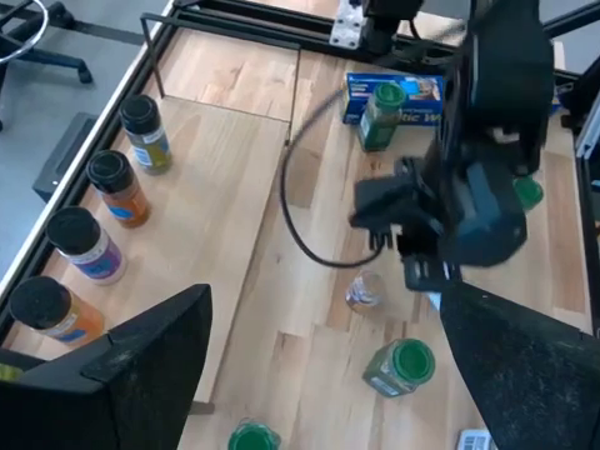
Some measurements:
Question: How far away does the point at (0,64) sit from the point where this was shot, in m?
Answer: 1.486

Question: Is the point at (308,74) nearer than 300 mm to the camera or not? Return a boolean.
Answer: False

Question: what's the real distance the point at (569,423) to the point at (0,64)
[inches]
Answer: 77.1

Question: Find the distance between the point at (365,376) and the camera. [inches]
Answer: 19.0

